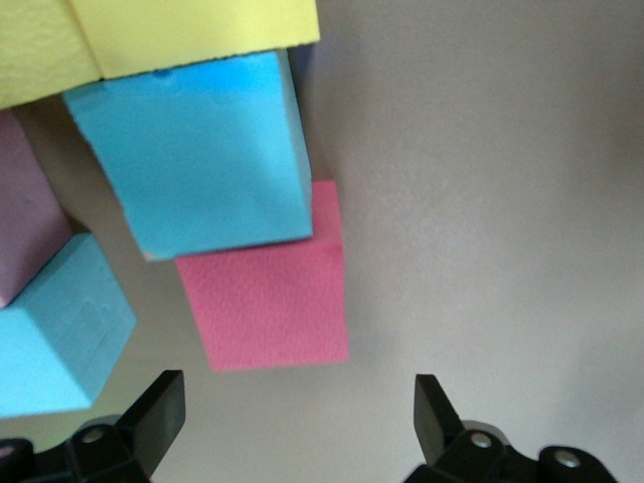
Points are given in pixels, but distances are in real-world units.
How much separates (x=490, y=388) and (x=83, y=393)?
0.801 ft

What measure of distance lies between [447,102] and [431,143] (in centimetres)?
1.8

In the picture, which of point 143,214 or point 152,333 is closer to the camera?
point 143,214

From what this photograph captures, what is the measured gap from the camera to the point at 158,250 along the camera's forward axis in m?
0.133

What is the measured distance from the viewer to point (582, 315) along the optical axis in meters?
0.235

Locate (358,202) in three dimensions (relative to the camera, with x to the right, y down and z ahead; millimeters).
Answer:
(16, -21, 189)

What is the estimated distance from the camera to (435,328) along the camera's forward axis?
235 mm

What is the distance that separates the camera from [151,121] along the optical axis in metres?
0.111

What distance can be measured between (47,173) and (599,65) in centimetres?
24.3

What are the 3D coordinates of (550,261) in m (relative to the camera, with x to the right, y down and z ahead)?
(0.124, 0.008, 0.212)

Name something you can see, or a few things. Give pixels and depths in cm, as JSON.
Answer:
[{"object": "red block", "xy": [273, 301], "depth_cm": 14.6}]

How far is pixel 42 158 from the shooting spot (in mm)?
171

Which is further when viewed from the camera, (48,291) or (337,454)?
(337,454)

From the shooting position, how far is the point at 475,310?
22.9cm

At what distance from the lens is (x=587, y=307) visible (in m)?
0.232

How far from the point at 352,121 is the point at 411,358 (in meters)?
0.155

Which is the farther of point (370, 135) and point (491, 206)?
point (491, 206)

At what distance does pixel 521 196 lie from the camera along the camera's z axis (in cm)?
19.1
